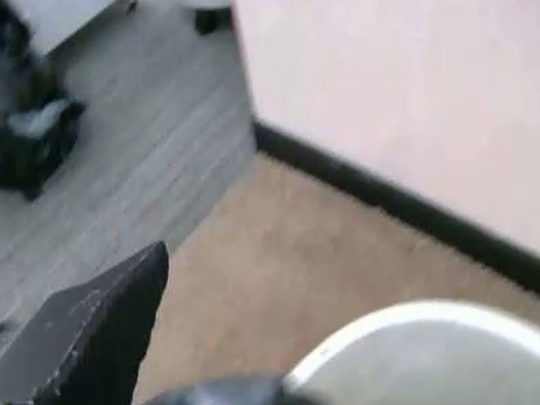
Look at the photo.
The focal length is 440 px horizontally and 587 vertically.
**The surface at (394,390) closer than 25 cm to the lens?
[A] Yes
[B] No**
B

**What is the distance between the camera and the surface at (153,22)?
[A] 236.7 cm
[B] 859.6 cm
[C] 124.2 cm
[D] 451.1 cm**
C

**How much distance lies between the surface at (336,30) and the surface at (153,22), point to point?
[A] 145.5 cm
[B] 77.1 cm**
B

**Guess how far the surface at (533,167) is from the lens.
[A] 13.2 cm
[B] 25.6 cm
[C] 49.6 cm**
C

**I'd like the distance from the camera to the surface at (62,88).
[A] 92.4 cm
[B] 65.9 cm
[C] 46.9 cm
[D] 33.4 cm**
A

**How far off is the surface at (175,31) from whoever took this picture?
[A] 119.4 cm
[B] 68.0 cm**
A

**Where along the depth axis is the surface at (310,285), counting from the camera?
[A] 34.8 cm
[B] 66.3 cm**
B

**How far does the surface at (336,30) lie from the point of view of this shot?
[A] 41.1 cm
[B] 61.0 cm
[C] 27.7 cm**
B

